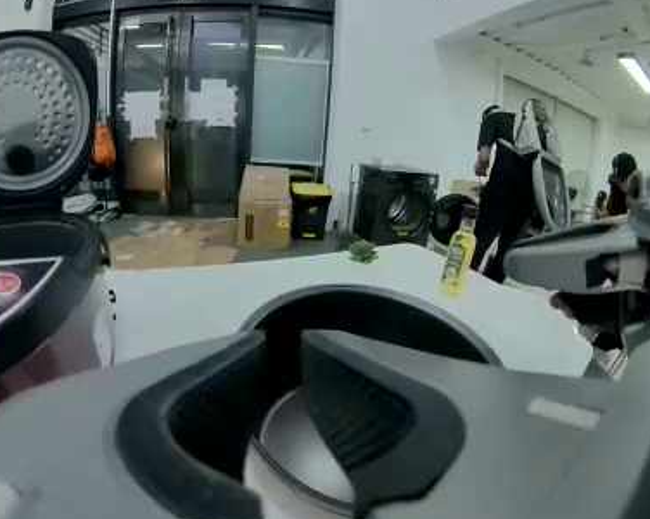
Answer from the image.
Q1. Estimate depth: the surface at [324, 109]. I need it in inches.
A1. 106.2 inches

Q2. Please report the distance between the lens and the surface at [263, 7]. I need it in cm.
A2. 193.1 centimetres

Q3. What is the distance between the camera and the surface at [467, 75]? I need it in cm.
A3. 258.9 centimetres

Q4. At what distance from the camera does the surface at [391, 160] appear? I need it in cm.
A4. 286.0 centimetres

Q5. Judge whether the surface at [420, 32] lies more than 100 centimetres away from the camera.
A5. Yep

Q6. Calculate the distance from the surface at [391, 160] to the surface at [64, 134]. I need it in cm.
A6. 302.6 centimetres

